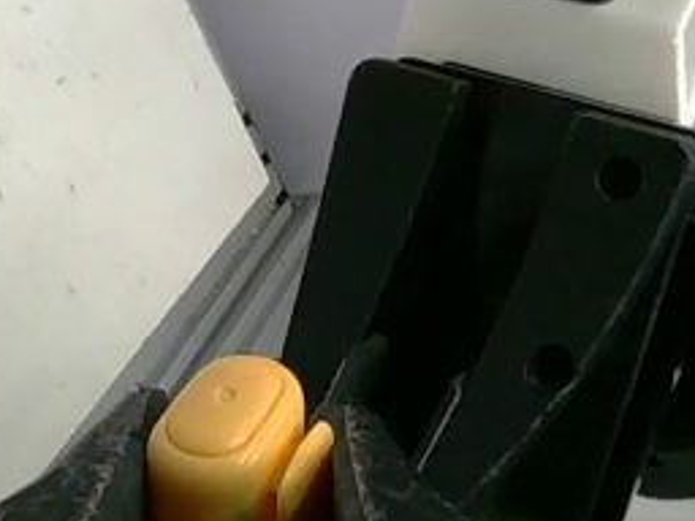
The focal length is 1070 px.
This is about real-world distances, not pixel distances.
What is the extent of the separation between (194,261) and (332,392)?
1.389ft

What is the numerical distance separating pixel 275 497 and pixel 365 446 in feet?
0.038

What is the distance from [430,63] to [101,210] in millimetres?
355

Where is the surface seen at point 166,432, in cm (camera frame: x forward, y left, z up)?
(12.0, 2.1, -2.0)

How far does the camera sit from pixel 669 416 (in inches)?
11.79

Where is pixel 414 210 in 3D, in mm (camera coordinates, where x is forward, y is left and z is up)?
(186, -11, 9)

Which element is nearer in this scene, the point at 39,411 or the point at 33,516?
the point at 33,516

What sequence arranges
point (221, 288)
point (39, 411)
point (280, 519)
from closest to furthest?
point (280, 519)
point (39, 411)
point (221, 288)

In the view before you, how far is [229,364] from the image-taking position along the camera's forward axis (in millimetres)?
130

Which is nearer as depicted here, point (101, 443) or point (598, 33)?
point (101, 443)

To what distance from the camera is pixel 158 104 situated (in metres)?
0.595

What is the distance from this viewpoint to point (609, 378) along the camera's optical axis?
7.13 inches

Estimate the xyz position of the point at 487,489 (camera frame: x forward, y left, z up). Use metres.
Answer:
(0.167, -0.022, -0.036)

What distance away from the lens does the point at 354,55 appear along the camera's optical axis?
2.295 feet

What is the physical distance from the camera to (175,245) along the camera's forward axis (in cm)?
57.9

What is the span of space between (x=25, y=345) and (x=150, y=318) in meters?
0.095

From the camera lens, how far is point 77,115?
52.5 cm

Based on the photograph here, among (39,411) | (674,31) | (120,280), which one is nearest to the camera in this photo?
(674,31)

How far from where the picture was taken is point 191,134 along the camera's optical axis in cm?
61.9

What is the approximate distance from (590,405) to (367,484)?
0.277 feet

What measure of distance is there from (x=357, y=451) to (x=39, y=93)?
426 millimetres

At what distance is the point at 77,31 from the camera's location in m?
0.540

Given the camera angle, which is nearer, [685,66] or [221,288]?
[685,66]
